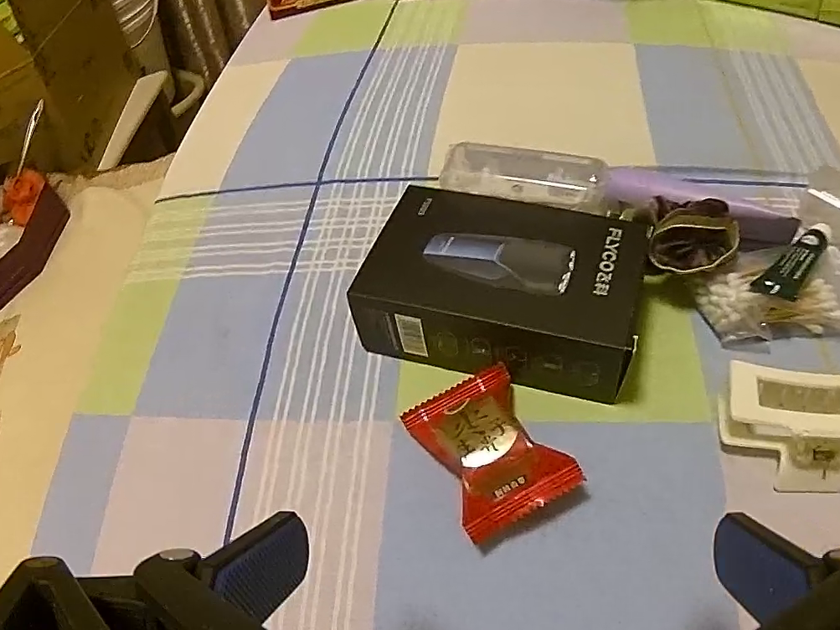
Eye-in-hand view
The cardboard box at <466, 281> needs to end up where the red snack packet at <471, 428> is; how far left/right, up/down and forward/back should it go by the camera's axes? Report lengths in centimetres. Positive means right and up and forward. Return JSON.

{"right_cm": 0.4, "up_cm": -6.3, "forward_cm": -2.3}

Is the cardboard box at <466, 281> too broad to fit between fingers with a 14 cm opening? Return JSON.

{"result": false}

